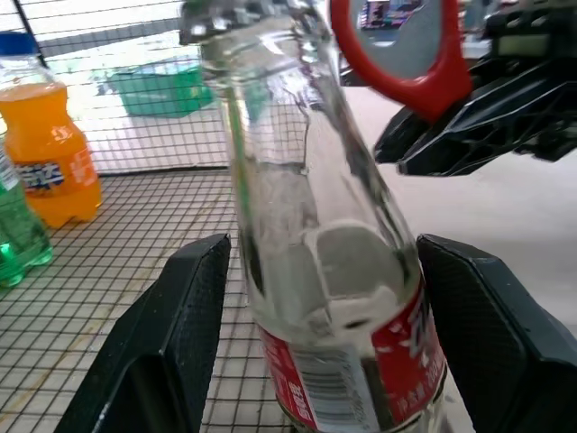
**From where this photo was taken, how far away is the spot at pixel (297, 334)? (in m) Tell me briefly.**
The depth of the spot at pixel (297, 334) is 0.081 metres.

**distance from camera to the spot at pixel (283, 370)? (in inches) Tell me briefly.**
The estimated depth of the spot at pixel (283, 370) from the camera is 3.4 inches.

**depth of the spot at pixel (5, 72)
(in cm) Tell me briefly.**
The depth of the spot at pixel (5, 72) is 25.1 centimetres.

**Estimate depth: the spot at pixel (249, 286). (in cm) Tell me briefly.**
The spot at pixel (249, 286) lies at roughly 8.8 centimetres from the camera.

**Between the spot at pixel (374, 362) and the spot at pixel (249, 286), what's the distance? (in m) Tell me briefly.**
Going straight from the spot at pixel (374, 362) to the spot at pixel (249, 286) covers 0.034 metres.

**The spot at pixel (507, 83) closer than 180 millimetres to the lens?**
Yes

